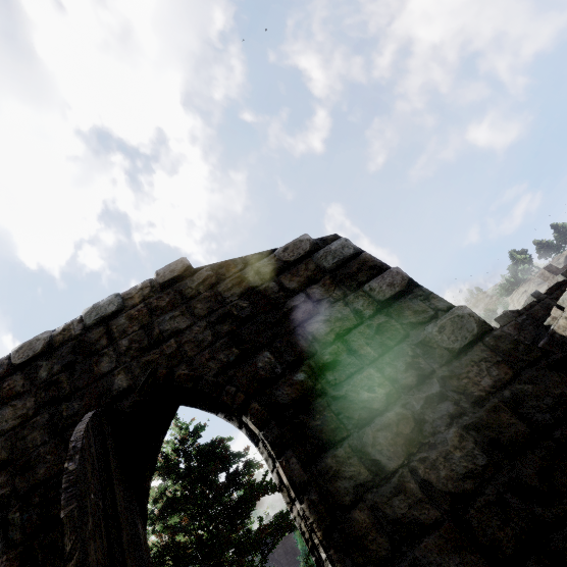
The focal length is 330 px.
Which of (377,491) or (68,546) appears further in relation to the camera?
(377,491)

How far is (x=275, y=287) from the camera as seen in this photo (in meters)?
4.71

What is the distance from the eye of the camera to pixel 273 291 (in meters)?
4.67

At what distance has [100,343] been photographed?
473cm

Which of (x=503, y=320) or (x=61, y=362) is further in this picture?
(x=503, y=320)

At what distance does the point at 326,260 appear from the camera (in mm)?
4776

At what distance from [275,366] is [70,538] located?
7.57 ft

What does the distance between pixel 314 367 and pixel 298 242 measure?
213cm

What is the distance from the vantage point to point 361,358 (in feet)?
12.3

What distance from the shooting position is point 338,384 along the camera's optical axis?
11.8 feet

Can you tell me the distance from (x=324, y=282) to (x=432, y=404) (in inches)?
79.2

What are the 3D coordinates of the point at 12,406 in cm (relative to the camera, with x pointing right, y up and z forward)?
(-365, -166, 434)

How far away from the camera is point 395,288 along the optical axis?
4.21 m

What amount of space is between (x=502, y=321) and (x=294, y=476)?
386 inches

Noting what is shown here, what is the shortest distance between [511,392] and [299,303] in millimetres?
2503

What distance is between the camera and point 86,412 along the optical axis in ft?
13.2

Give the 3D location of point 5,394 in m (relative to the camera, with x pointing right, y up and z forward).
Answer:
(-3.88, -1.55, 4.50)

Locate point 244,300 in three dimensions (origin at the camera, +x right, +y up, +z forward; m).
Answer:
(-0.57, -0.25, 4.68)

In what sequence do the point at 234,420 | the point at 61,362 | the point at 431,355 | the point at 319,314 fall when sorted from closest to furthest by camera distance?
the point at 431,355 < the point at 234,420 < the point at 319,314 < the point at 61,362

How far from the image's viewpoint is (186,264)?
5352 mm

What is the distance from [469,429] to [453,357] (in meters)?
0.75

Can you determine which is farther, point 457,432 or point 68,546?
point 457,432

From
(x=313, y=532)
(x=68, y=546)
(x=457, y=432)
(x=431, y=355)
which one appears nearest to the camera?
(x=68, y=546)
